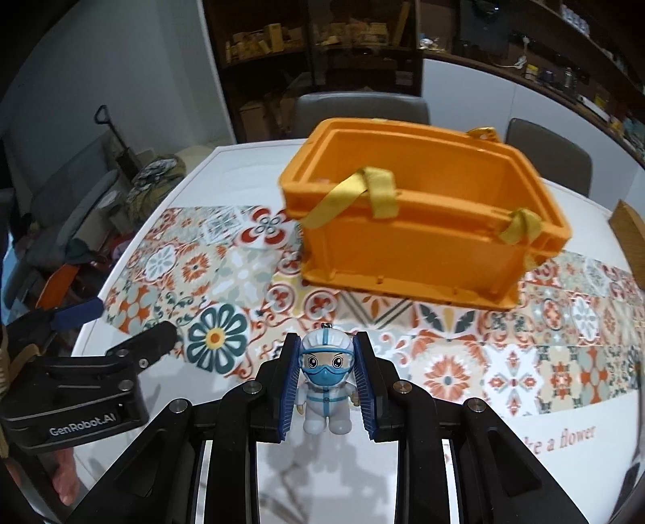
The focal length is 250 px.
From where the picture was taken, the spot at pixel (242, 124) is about 40.5 in away.
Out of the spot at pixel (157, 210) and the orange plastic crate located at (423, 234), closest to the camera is the orange plastic crate located at (423, 234).
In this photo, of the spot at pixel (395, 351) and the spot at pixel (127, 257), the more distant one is the spot at pixel (127, 257).
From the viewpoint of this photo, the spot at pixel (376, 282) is 11.5 in away.
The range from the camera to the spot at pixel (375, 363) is 3.5 in.
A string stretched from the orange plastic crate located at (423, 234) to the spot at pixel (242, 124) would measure 47.7 in.
